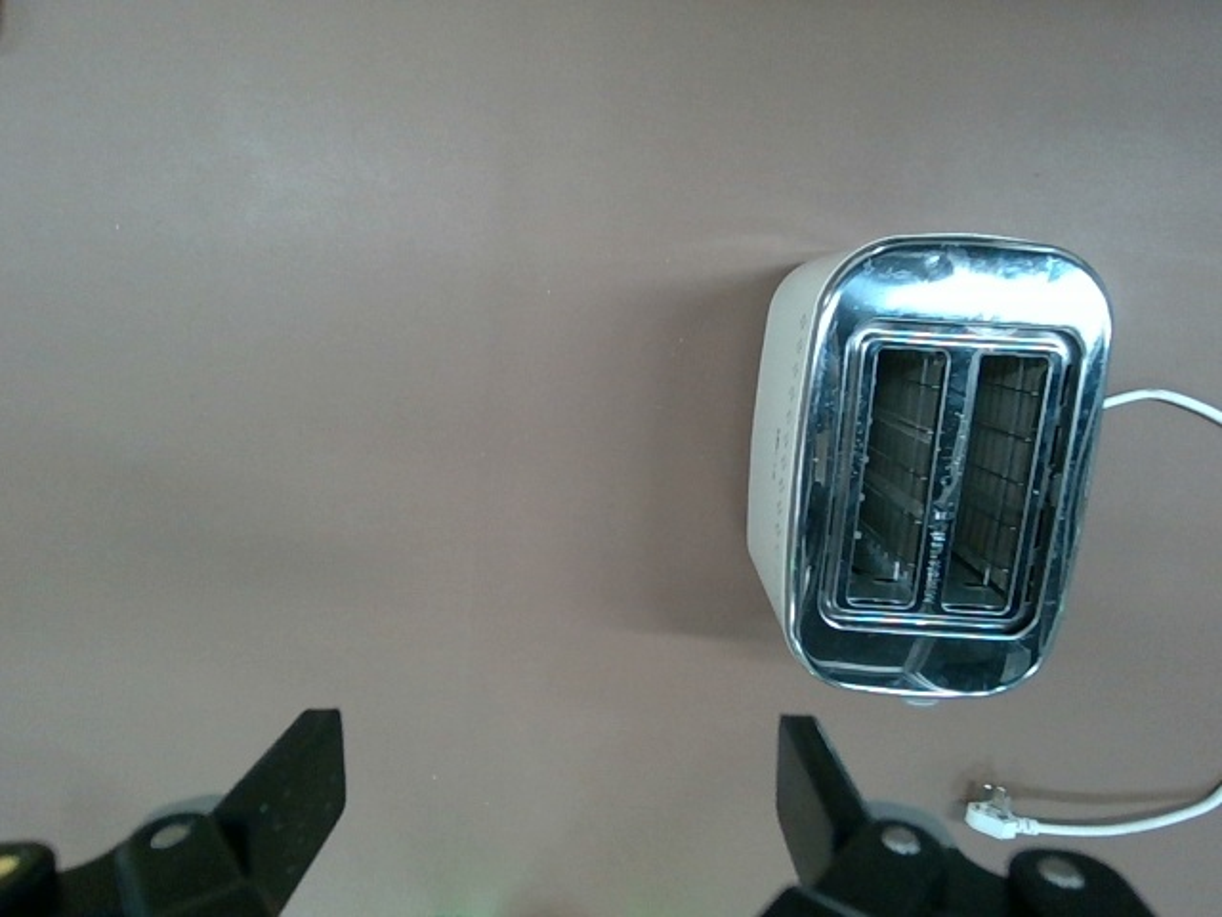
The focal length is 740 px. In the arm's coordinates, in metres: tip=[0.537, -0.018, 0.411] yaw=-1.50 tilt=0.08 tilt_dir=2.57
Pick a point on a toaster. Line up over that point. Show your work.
Toaster: pixel (936, 363)
Where the gripper would land: (621, 444)
Error right in the picture: about 0.171 m
Error up in the picture: about 0.068 m
Picture right, in the arm's axes = (cos(yaw), sin(yaw)) = (cos(-1.50), sin(-1.50)) = (0.071, -0.997)
Picture up, in the arm's axes = (-sin(yaw), cos(yaw)) = (0.997, 0.071)
Move = error right * picture right + error up * picture up = 0.171 * (0.071, -0.997) + 0.068 * (0.997, 0.071) = (0.080, -0.166) m
New position = tip + move = (0.537, -0.018) + (0.080, -0.166) = (0.617, -0.184) m
Distance to move = sqrt(0.080^2 + (-0.166)^2) = 0.184 m
Lined up to begin with (within 0.02 m)? 0.184 >= 0.02, so no
